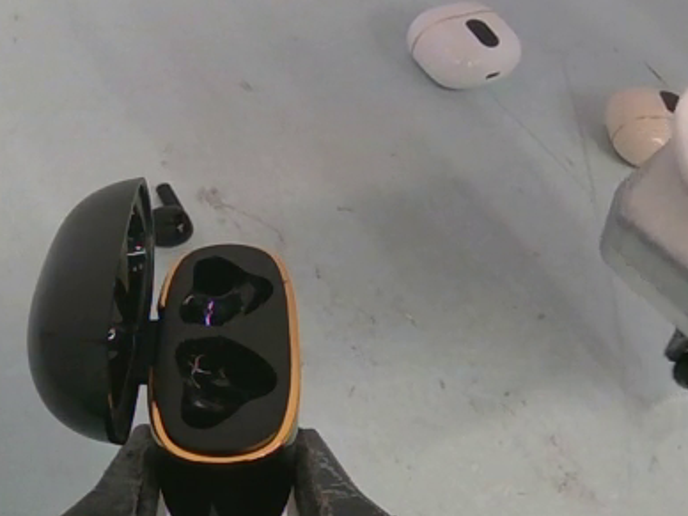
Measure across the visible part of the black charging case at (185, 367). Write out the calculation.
Real span: about 4.1 cm
Endpoints: (38, 282), (294, 431)
Span in pixels = sqrt((294 - 38)^2 + (431 - 282)^2) = 296 px
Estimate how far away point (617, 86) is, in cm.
40.4
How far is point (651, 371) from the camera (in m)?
0.304
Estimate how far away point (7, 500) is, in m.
0.224
